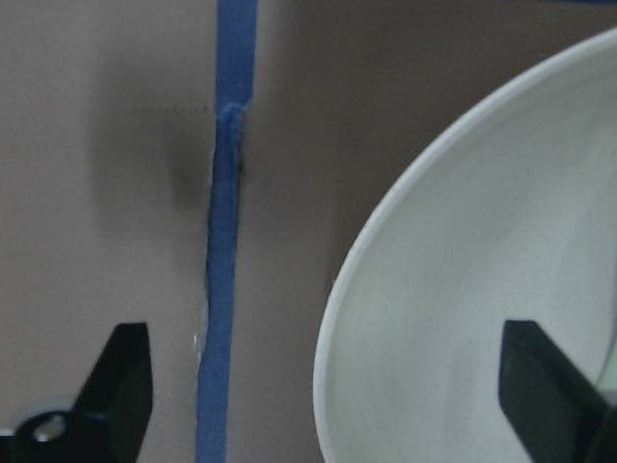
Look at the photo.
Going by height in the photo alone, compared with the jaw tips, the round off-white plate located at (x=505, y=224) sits higher.
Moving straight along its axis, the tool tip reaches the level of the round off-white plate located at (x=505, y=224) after 3.5 centimeters.
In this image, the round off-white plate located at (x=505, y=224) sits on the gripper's right.
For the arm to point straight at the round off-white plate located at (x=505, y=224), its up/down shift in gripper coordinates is 2.2 centimeters up.
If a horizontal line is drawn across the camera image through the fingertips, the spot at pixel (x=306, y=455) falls below it.
